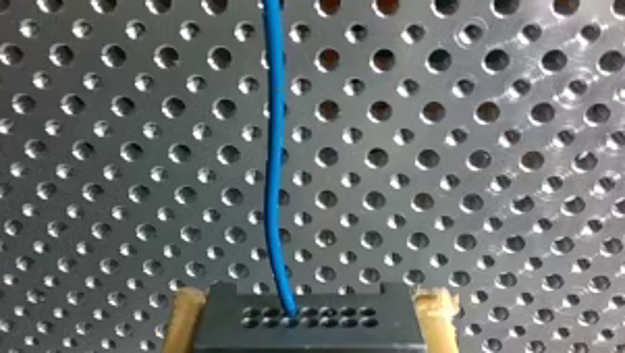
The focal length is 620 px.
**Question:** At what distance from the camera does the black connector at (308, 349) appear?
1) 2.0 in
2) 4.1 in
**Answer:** 2

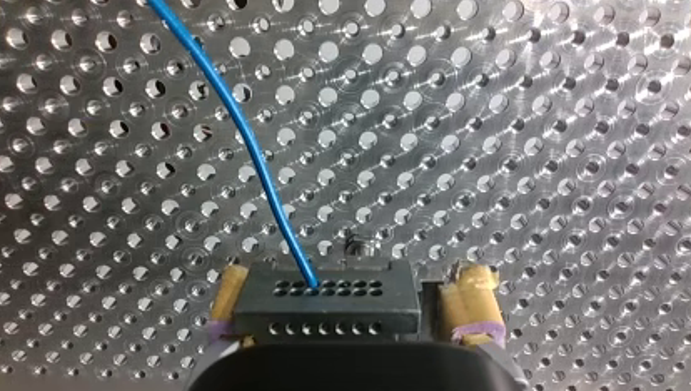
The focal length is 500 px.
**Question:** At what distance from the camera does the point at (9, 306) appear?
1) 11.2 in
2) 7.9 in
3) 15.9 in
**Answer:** 1

